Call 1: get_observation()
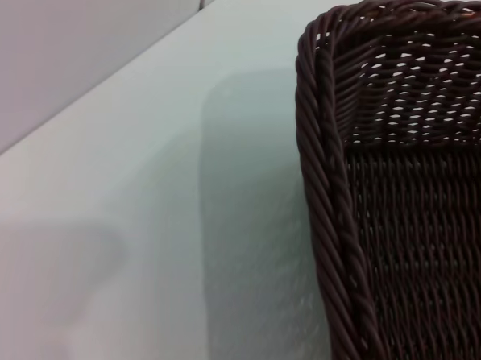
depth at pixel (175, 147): 31.4 centimetres
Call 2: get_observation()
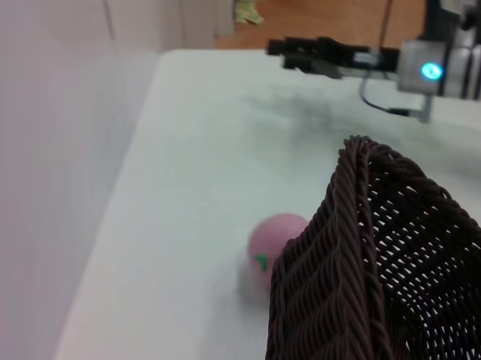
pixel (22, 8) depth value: 34.6 centimetres
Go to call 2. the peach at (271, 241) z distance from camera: 39.7 centimetres
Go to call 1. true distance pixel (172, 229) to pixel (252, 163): 6.9 centimetres
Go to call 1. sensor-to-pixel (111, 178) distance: 29.7 centimetres
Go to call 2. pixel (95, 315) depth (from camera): 42.3 centimetres
